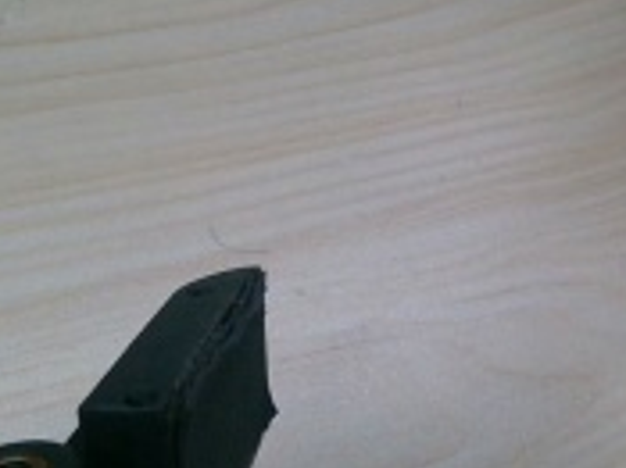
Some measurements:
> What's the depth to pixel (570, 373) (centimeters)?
approx. 15.5 cm
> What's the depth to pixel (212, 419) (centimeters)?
approx. 7.3 cm
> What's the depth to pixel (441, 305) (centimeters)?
approx. 16.5 cm
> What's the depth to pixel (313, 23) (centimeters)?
approx. 22.1 cm
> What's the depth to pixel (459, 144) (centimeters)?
approx. 19.4 cm
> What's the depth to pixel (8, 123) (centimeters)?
approx. 19.5 cm
